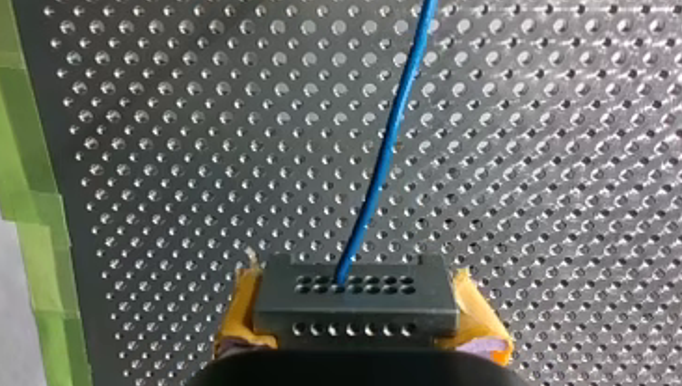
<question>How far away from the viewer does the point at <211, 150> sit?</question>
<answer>Roughly 16.0 inches.</answer>
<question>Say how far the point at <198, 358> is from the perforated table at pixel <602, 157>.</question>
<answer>Roughly 14.2 inches.</answer>
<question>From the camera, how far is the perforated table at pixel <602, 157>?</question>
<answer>Roughly 15.4 inches.</answer>
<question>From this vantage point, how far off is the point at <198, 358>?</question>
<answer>Roughly 19.0 inches.</answer>
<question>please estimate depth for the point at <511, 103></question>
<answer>Roughly 14.9 inches.</answer>
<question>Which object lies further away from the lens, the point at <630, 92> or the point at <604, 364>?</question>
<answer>The point at <604, 364>.</answer>
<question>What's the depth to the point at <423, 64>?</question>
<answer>Roughly 14.7 inches.</answer>
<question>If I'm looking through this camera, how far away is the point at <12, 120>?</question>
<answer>Roughly 16.0 inches.</answer>
